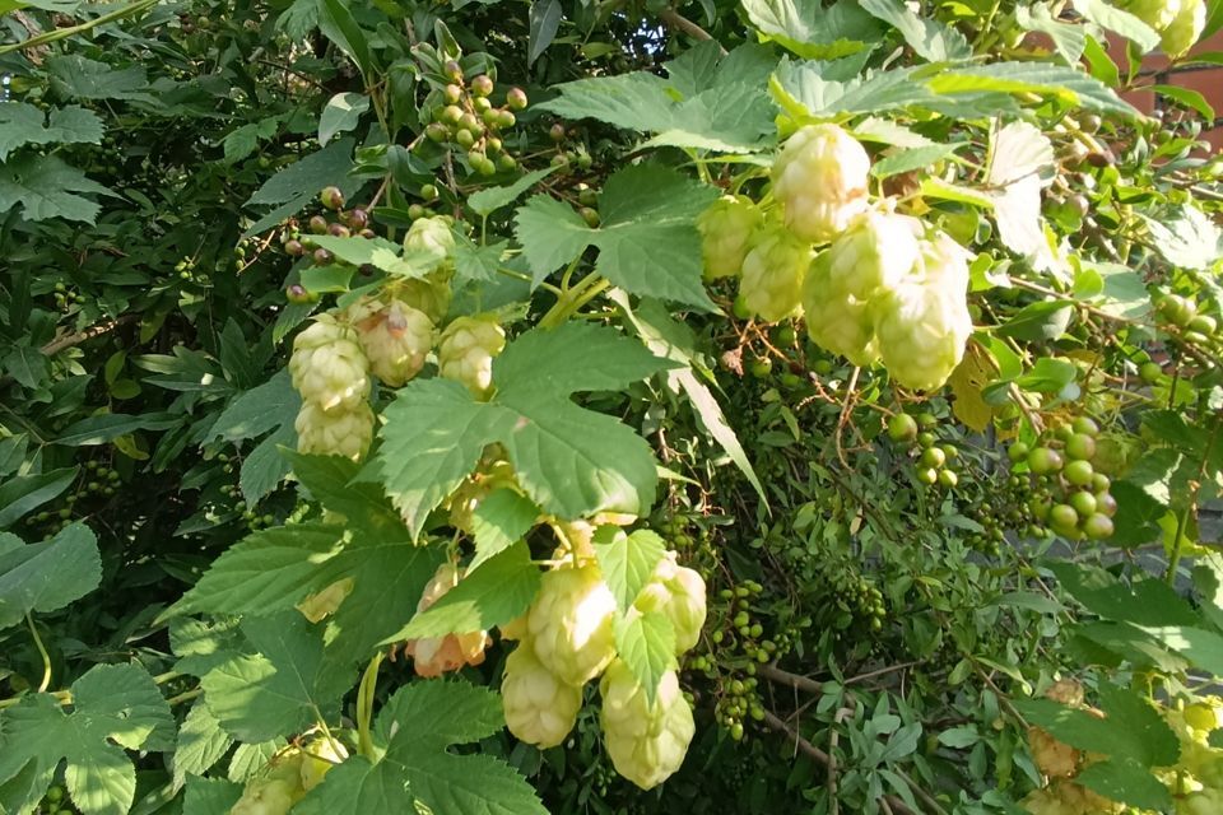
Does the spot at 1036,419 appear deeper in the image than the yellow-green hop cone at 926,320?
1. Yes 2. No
1.
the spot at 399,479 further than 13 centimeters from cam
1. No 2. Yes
2.
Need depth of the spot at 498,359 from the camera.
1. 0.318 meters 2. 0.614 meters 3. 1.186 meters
1.
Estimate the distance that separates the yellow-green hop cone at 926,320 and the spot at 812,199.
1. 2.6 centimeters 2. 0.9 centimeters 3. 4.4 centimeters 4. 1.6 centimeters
3.
